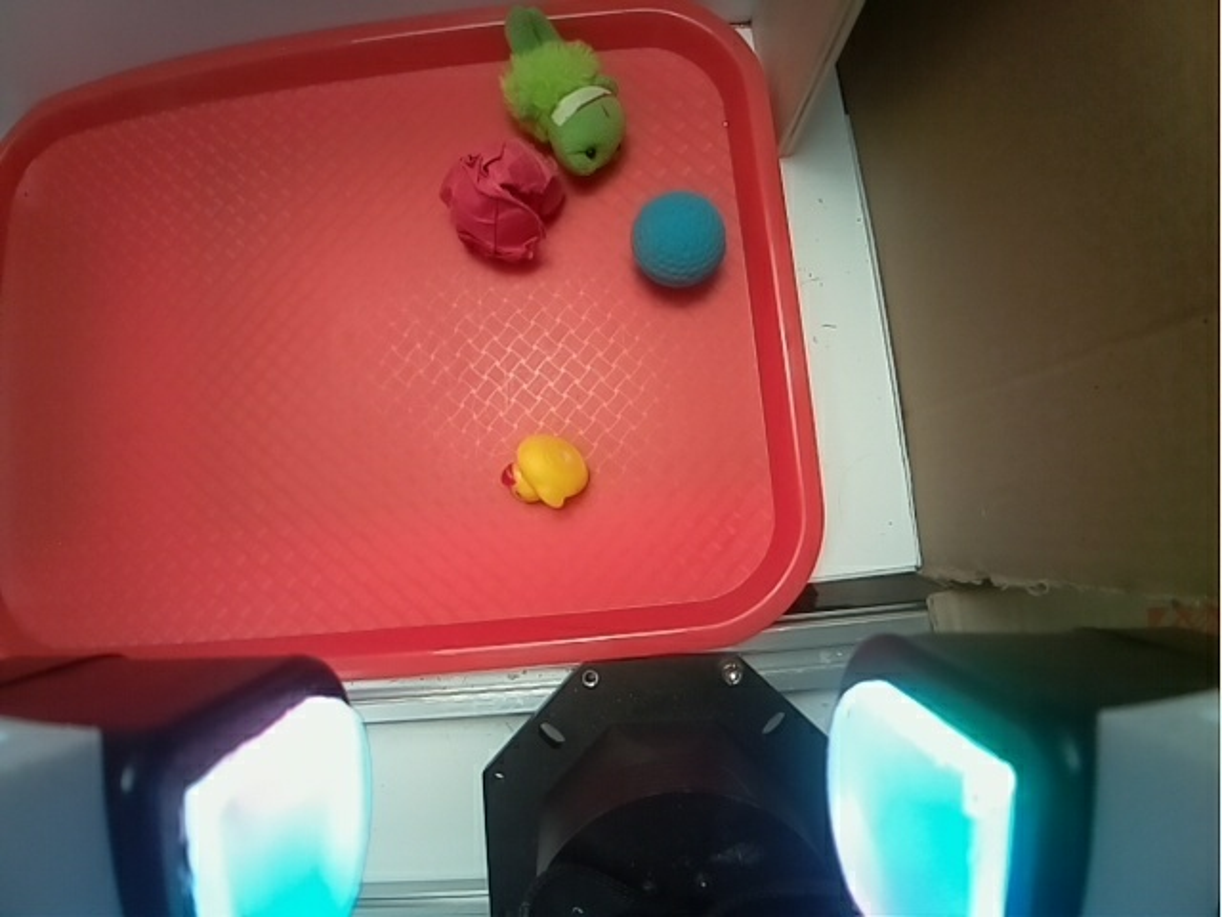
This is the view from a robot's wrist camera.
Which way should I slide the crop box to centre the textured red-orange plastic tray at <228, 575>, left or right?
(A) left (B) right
A
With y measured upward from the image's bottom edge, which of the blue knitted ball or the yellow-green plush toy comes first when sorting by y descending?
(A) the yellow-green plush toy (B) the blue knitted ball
A
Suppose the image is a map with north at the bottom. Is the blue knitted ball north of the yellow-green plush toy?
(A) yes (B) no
A
